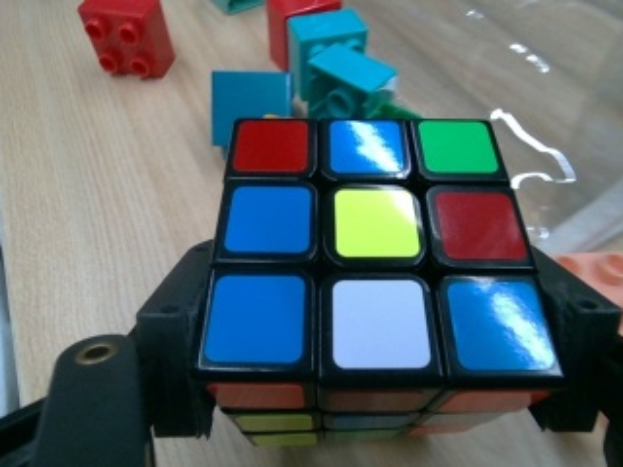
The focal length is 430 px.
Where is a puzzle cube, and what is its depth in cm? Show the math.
Pixel: (378, 246)
Edge pixels: (211, 282), (536, 282)
Size in pixels = 536 − 211 = 325 px
True size ≈ 5.1 cm
Depth = focal length × true size ÷ size in pixels = 430 × 5.1 ÷ 325 = 6.7 cm
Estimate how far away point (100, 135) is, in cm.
18.6
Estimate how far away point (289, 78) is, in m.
0.164
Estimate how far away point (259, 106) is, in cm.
16.4
